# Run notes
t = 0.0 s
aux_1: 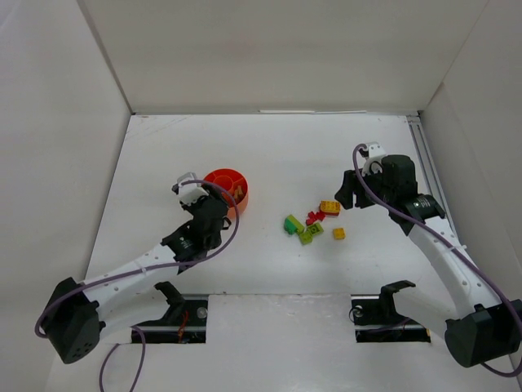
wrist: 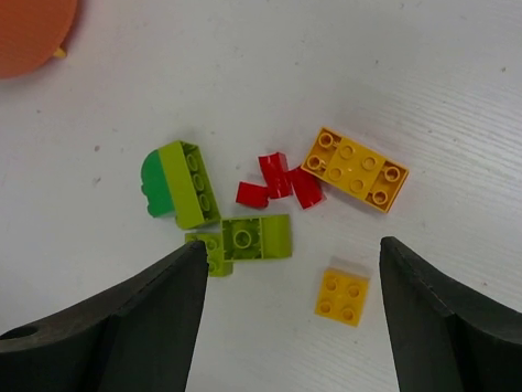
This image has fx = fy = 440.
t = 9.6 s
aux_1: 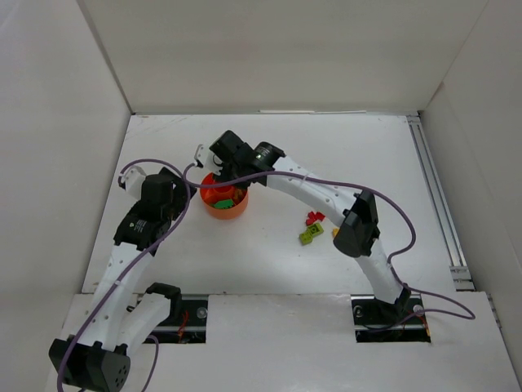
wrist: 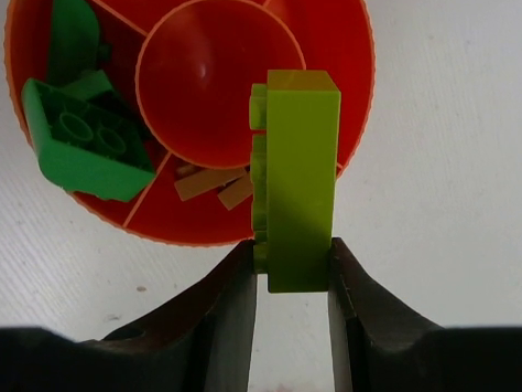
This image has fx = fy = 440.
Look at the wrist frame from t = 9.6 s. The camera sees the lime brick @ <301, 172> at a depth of 5in.
